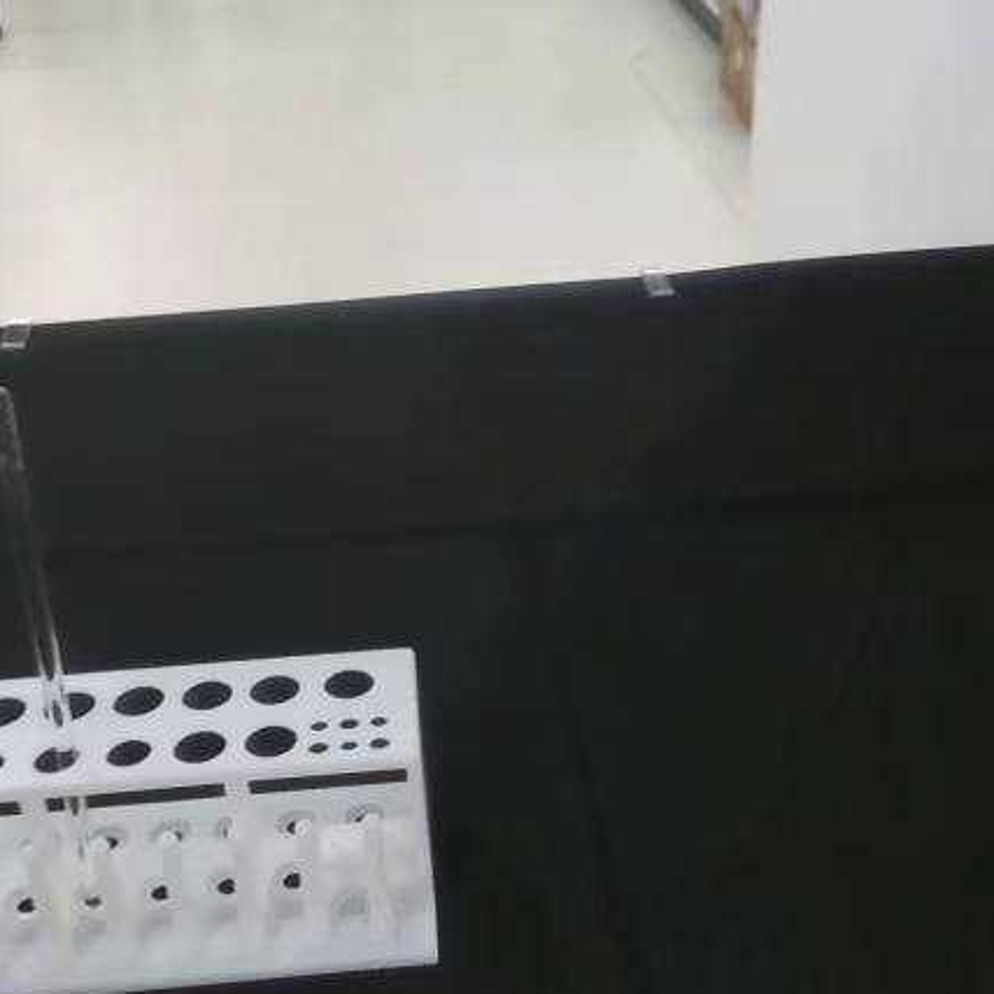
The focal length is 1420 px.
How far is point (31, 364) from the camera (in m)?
1.057
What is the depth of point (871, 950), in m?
0.595
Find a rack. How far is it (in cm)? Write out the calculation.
Pixel: (147, 827)
Edges: (119, 672), (148, 989)
Span in pixels = sqrt((148 - 119)^2 + (989 - 672)^2) = 318 px
Real span ≈ 13.3 cm
Distance = focal length * real span / span in pixels = 1420 * 13.3 / 318 = 59.4 cm
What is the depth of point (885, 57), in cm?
145.2
